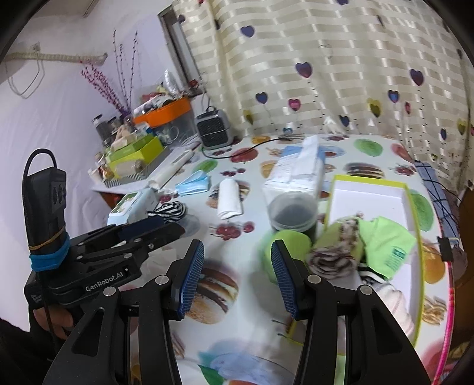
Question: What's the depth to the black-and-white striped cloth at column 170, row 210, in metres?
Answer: 0.367 metres

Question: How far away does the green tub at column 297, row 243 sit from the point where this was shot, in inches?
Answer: 7.4 inches

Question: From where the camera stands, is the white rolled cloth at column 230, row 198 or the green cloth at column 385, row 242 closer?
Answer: The green cloth

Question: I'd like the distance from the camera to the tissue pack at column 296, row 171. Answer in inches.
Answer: 10.0 inches

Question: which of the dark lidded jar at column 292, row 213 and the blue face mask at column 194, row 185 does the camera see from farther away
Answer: The blue face mask

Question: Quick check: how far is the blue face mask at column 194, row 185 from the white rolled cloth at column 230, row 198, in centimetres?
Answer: 11.9 centimetres

